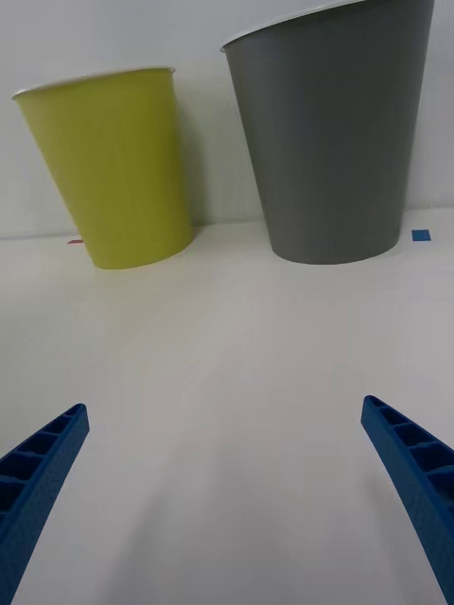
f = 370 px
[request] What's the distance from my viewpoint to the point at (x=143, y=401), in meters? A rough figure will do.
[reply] 0.27
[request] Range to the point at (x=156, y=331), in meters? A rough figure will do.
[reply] 0.35
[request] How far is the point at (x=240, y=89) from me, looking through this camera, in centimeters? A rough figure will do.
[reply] 37
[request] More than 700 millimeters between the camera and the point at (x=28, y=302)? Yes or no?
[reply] no
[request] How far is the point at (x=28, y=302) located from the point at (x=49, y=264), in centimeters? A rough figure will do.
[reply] 14
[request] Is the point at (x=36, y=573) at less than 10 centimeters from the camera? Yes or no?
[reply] no
